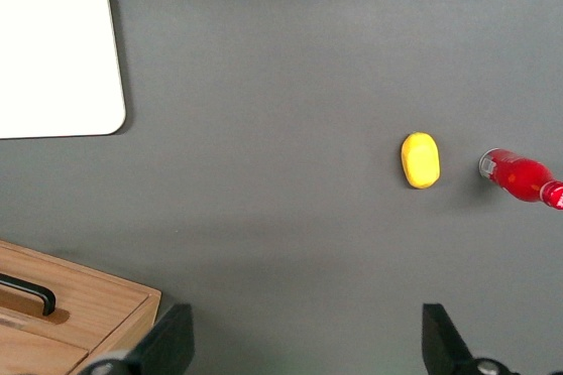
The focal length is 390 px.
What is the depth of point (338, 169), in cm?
58.7
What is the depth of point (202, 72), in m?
0.560
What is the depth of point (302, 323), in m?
0.642
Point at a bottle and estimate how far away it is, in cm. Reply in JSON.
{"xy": [519, 174], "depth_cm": 46.8}
